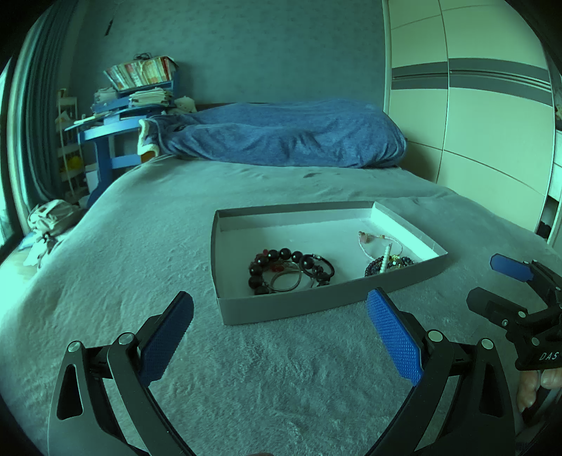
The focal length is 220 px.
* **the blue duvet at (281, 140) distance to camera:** 96.2cm.
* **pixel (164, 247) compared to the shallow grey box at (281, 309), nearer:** The shallow grey box at (281, 309).
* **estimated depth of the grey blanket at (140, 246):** 27.7cm.
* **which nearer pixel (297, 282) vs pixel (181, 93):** Pixel (297, 282).
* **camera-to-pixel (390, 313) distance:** 8.4cm.
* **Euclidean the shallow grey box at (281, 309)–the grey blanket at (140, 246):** 23.8cm.
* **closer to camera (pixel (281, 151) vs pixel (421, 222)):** Pixel (421, 222).
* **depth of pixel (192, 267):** 25.0cm.
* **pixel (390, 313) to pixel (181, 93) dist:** 192.9cm.
